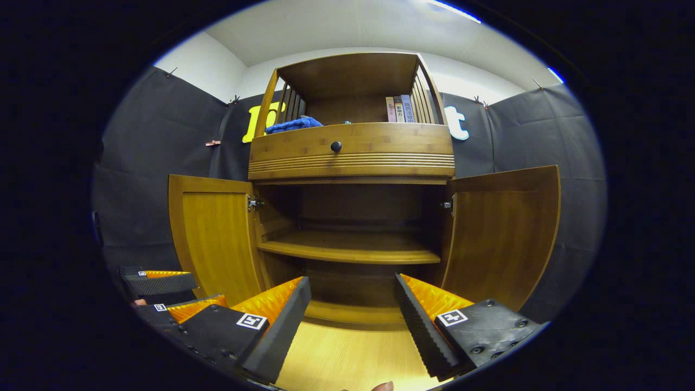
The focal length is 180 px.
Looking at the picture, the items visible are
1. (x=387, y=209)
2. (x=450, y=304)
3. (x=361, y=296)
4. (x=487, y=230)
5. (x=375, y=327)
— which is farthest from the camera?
(x=387, y=209)

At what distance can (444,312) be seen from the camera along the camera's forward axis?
70 millimetres

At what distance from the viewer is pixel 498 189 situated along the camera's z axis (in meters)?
0.19

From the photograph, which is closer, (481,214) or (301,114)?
(481,214)

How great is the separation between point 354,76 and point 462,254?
2.784ft

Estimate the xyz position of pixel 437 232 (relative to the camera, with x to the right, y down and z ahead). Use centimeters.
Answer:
(25.3, 10.5, 44.3)

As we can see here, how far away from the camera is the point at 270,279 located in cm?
48.2

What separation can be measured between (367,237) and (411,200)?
301mm

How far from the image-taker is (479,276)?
8.38 inches

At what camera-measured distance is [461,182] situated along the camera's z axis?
30.8 cm

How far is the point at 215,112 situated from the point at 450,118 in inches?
62.60

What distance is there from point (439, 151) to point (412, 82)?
0.54 metres

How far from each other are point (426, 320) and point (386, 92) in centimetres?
97.9

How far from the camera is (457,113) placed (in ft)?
2.85

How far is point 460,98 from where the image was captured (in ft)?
2.90

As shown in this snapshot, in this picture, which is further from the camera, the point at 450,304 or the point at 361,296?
the point at 361,296

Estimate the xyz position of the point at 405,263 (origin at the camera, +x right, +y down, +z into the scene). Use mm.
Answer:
(143, 184, 397)

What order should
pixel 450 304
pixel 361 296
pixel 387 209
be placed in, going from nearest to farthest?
pixel 450 304 < pixel 361 296 < pixel 387 209

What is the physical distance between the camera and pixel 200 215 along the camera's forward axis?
0.855ft

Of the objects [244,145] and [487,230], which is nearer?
[487,230]

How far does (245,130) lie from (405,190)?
1038 millimetres

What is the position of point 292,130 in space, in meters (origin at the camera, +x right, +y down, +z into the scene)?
(-0.156, -0.217, 0.429)

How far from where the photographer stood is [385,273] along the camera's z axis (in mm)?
782
